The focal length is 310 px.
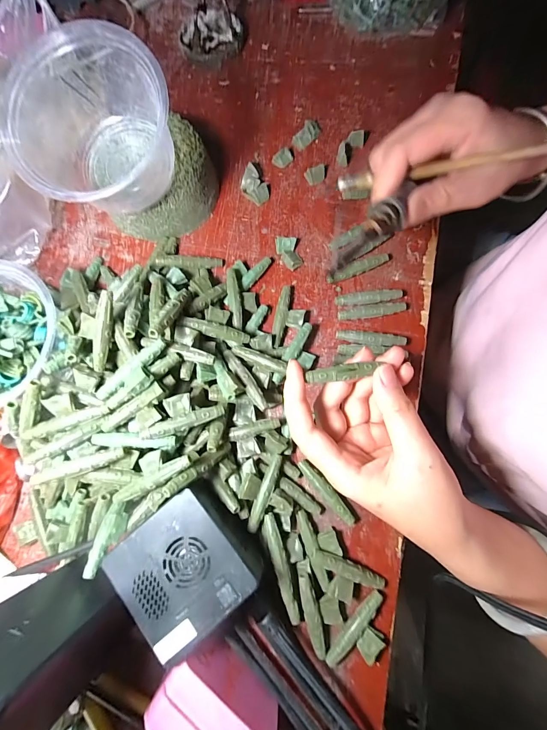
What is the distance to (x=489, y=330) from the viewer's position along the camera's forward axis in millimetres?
248

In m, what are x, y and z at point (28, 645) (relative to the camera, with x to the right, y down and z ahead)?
(-0.115, 0.132, 0.147)

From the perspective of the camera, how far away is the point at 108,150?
0.864 ft

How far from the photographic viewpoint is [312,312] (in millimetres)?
276

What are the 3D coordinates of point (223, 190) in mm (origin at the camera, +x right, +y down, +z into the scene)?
(-49, -171, 308)

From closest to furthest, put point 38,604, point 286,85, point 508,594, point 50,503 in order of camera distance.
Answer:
point 38,604 → point 508,594 → point 50,503 → point 286,85

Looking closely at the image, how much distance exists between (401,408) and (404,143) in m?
0.171

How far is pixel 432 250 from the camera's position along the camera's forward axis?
284 mm

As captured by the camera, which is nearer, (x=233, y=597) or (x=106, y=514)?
(x=233, y=597)

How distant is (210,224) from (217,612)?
12.04 inches

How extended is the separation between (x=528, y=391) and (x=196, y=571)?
0.237m

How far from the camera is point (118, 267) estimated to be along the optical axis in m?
0.296

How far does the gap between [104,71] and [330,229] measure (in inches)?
8.11

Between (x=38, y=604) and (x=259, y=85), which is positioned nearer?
(x=38, y=604)

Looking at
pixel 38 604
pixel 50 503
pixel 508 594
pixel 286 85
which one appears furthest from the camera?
pixel 286 85

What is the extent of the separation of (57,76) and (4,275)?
0.146 metres

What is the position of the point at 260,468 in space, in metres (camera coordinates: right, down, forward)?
(-0.010, 0.080, 0.242)

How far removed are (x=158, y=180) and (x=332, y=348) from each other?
0.652 ft

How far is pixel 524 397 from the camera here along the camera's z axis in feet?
0.655

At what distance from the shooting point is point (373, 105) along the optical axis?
12.72 inches

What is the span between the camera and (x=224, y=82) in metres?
0.336

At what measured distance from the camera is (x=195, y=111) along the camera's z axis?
0.332 m

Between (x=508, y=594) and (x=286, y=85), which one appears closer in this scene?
(x=508, y=594)
